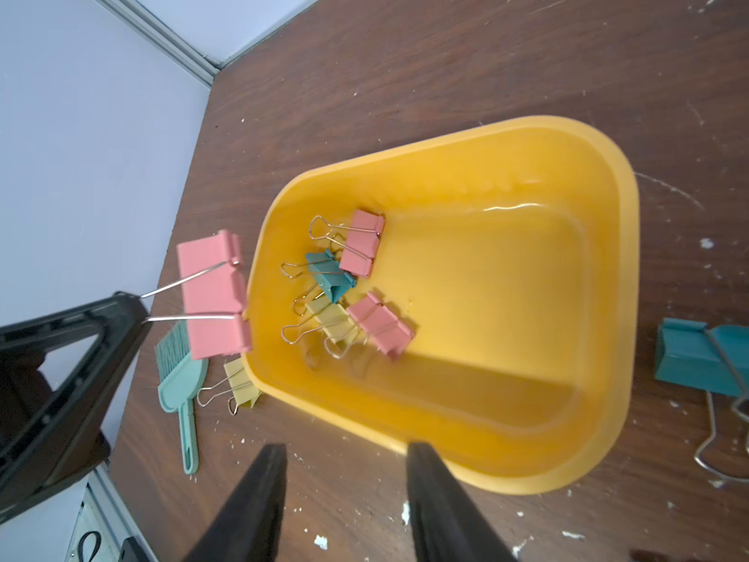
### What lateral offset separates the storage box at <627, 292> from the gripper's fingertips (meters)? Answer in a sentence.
Laterally, the storage box at <627, 292> lies away from the gripper tips by 0.113 m to the right.

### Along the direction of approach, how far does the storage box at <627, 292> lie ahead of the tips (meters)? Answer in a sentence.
To be level with the storage box at <627, 292>, the gripper must still advance 0.045 m.

